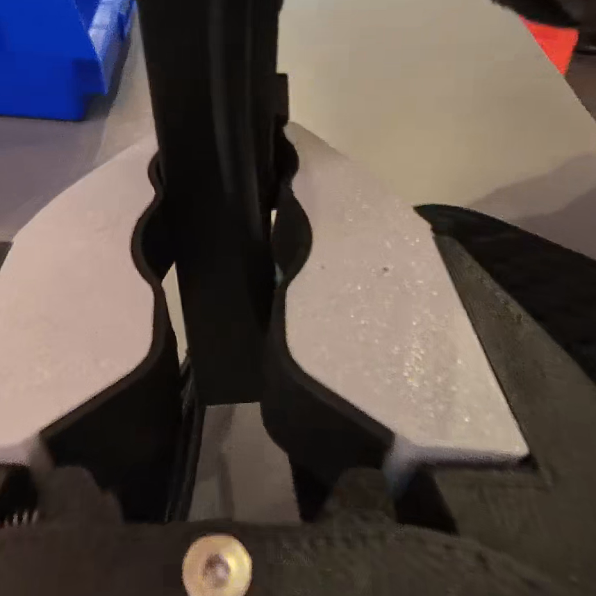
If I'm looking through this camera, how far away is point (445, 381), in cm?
7.6 centimeters.
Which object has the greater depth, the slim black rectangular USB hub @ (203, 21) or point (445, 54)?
Point (445, 54).
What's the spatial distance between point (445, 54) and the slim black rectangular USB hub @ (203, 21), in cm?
42.0 centimeters.
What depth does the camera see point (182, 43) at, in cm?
7.3 centimeters.
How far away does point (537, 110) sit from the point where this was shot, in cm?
41.0 centimeters.
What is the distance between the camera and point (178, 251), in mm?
108 millimeters.
